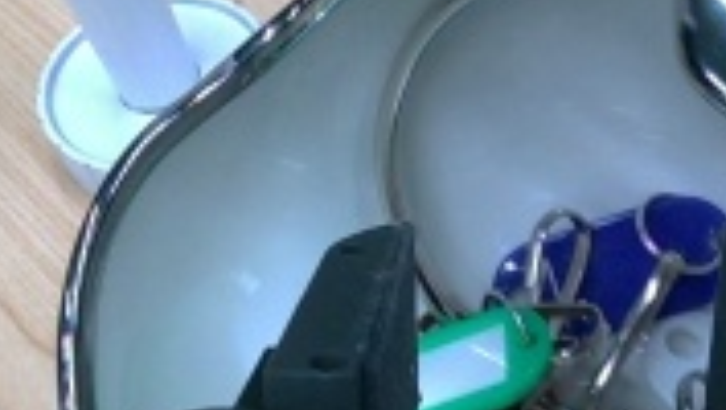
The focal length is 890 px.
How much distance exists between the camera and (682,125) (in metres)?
0.14

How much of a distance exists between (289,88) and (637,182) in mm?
63

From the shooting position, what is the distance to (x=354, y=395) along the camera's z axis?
75 millimetres

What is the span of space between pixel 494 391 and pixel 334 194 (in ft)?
0.13

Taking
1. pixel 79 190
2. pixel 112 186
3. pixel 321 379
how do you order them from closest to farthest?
1. pixel 321 379
2. pixel 112 186
3. pixel 79 190

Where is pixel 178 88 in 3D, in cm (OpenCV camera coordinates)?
(-4.3, -2.8, 22.6)

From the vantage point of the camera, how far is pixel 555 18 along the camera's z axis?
13.2cm

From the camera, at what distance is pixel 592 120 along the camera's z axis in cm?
14.7

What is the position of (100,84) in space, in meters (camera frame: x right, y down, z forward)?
(-0.064, -0.029, 0.235)

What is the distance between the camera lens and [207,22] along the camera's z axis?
24.2 centimetres

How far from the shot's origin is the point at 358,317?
0.276ft

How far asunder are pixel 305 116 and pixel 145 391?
4.5cm

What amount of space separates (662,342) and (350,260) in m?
0.08

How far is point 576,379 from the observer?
5.93 inches

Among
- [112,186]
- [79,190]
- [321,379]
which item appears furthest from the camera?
[79,190]

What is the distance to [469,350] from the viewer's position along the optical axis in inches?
5.69

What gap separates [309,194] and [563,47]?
46 mm

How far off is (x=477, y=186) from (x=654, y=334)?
4.1 centimetres

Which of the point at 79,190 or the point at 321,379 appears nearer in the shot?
the point at 321,379

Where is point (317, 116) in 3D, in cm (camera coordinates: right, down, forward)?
(-0.6, -1.3, 13.8)

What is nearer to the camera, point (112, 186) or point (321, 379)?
point (321, 379)

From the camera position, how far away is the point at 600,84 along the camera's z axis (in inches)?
5.58
